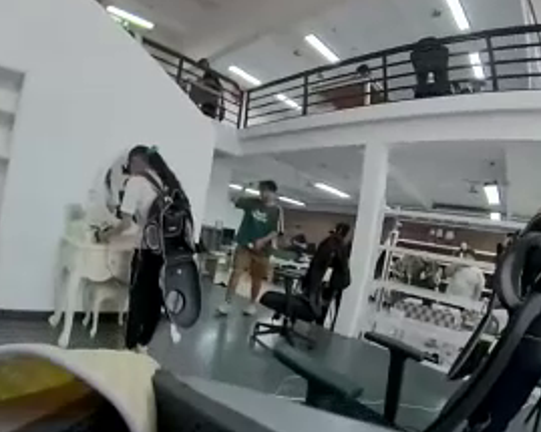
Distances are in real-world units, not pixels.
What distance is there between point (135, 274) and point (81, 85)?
4.869ft

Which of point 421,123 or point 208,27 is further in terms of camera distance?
point 208,27

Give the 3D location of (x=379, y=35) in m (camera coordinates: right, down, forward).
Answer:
(2.317, -3.440, 5.779)

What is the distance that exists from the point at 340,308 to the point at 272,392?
188.0 centimetres

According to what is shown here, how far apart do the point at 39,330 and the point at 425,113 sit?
4.103m

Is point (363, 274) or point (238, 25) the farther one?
point (238, 25)

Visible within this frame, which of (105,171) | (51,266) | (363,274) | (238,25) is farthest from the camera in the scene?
(238,25)

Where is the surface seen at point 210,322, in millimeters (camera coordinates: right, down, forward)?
(-577, 1112, 3038)

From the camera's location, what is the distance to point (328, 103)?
4490mm

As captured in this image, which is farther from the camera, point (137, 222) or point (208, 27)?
point (208, 27)

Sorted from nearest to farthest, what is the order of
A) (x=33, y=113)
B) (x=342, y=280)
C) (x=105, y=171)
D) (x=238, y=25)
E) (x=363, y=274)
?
(x=33, y=113)
(x=105, y=171)
(x=342, y=280)
(x=363, y=274)
(x=238, y=25)

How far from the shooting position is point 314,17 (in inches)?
188.58

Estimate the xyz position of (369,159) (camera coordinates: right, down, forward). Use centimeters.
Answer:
(116.7, -64.5, 373.0)

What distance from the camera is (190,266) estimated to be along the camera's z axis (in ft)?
5.926

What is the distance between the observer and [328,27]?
559.1 cm

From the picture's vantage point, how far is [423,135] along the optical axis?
3358mm

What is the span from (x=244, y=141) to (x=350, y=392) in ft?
15.181

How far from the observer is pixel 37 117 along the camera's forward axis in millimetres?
1600

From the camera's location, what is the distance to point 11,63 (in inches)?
54.79

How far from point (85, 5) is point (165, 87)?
98.2cm

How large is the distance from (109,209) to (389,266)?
3.258 metres

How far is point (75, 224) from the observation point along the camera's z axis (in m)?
1.886

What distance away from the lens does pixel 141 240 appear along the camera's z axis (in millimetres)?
1692
